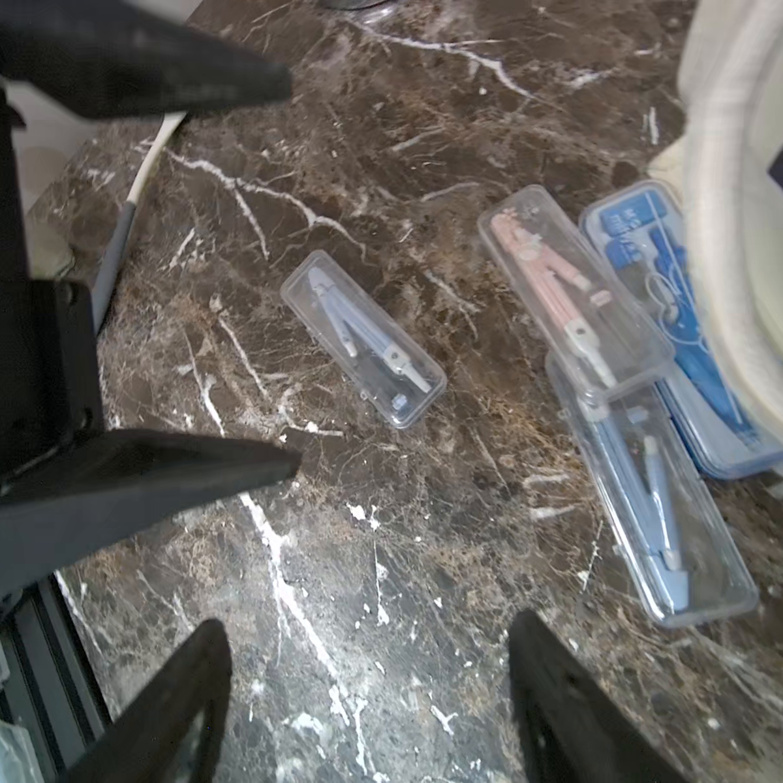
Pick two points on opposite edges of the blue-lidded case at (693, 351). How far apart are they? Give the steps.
True size ≈ 15.8 cm
Opposite edges: (618, 192), (752, 474)
Apparent size = sqrt((752 - 618)^2 + (474 - 192)^2) = 312 px
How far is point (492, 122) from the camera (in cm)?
31.6
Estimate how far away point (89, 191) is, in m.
0.458
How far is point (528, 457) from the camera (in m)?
0.251
